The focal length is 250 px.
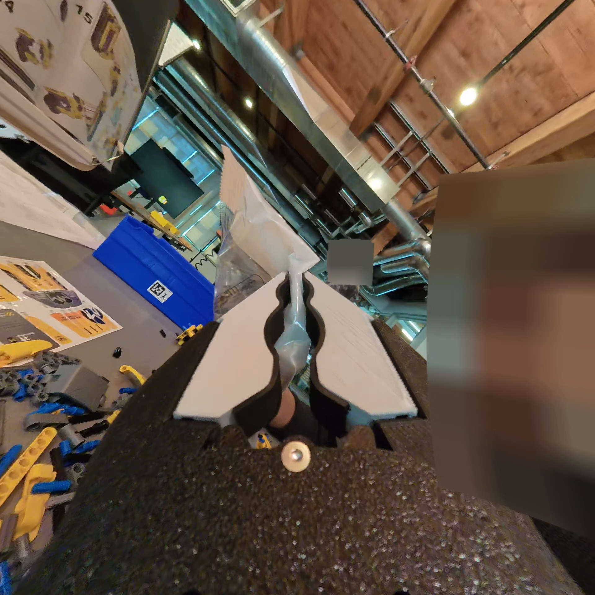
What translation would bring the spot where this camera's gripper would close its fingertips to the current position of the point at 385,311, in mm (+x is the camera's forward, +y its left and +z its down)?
(4559, -1664, 275)

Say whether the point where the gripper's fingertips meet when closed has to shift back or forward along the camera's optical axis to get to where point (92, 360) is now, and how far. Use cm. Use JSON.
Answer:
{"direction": "forward", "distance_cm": 10.0}

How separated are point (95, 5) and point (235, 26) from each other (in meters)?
3.163

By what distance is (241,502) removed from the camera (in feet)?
0.149

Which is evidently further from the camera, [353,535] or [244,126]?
[244,126]

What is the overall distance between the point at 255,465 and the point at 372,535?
0.024 meters

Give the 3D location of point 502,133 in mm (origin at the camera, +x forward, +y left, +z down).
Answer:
(2207, -1813, -1448)

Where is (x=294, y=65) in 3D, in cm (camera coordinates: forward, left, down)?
(250.6, 3.3, -232.9)

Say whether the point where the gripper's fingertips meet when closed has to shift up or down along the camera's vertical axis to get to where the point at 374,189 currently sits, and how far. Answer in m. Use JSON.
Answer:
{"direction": "up", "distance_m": 1.165}

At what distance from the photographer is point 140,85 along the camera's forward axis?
0.361 metres

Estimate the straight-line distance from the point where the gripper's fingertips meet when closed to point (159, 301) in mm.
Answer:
473

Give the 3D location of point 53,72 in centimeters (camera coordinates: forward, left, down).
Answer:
(21.2, 20.7, -19.1)

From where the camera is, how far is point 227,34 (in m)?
2.526

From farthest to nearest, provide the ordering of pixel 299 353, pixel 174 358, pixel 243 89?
pixel 243 89, pixel 299 353, pixel 174 358

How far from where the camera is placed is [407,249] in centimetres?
280.5

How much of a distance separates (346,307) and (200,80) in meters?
5.995

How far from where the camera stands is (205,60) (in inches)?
167.85

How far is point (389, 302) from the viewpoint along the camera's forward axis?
4.790 meters

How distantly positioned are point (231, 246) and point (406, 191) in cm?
378.8

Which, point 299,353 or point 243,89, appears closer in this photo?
point 299,353

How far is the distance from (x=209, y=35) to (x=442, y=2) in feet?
11.515

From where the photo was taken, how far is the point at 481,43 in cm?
188.3

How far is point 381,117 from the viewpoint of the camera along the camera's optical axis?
297.0 centimetres

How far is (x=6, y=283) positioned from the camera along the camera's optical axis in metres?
0.243

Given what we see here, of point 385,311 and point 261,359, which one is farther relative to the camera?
point 385,311

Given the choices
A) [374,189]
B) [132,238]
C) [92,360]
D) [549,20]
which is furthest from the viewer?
[374,189]

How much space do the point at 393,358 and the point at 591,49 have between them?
2.796 metres
